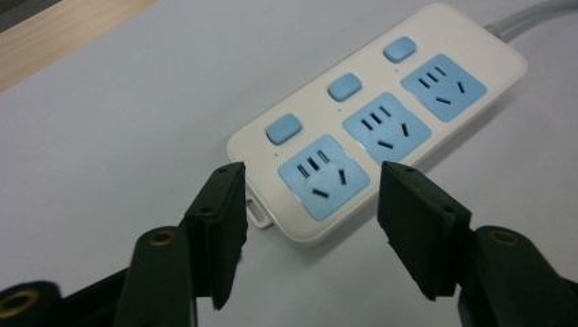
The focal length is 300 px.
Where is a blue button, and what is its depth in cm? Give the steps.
Location: (344, 87)
Opposite edges: (330, 96), (358, 78)
Apparent size = √((358 - 330)² + (96 - 78)²) = 33 px
True size ≈ 1.9 cm
Distance from the camera = focal length × true size / apparent size = 300 × 1.9 / 33 = 17.3 cm
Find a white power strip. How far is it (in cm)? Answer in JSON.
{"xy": [376, 112], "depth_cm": 15.9}
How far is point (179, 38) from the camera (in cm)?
23.0
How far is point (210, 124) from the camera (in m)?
0.198
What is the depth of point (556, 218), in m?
0.162
